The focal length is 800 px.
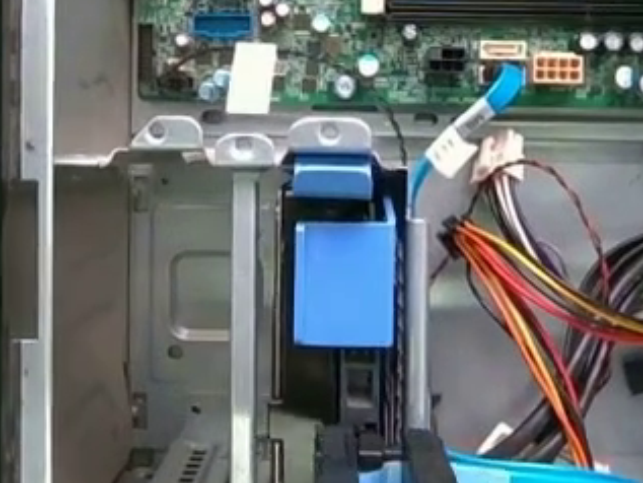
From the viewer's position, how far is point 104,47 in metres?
0.271

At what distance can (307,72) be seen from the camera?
301mm

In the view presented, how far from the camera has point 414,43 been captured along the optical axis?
29.7cm

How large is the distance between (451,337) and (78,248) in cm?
15.1

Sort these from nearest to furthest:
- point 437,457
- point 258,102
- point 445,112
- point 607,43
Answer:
point 437,457 → point 258,102 → point 607,43 → point 445,112

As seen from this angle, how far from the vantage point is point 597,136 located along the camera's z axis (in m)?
0.311

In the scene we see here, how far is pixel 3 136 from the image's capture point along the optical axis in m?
0.154

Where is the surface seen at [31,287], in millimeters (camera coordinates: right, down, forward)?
(-58, 9, 162)

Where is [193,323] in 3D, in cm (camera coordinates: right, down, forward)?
(-5.1, 3.2, 32.9)

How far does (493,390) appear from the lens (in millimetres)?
329

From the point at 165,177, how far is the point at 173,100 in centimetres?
3.3

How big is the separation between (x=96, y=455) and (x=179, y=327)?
71 millimetres

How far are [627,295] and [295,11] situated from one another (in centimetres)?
15.7

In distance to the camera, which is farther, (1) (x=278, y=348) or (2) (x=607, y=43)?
(2) (x=607, y=43)

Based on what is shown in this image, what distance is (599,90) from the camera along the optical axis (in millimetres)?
301

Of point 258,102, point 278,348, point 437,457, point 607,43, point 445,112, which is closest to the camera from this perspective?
point 437,457

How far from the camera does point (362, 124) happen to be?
165mm

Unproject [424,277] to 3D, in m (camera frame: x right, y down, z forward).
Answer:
(0.023, 0.008, 0.181)

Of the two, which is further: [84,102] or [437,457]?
[84,102]

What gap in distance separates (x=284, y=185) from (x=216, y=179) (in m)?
0.155

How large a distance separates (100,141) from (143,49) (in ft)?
0.170

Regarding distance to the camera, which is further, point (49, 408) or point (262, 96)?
point (262, 96)

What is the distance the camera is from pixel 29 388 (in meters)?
0.164
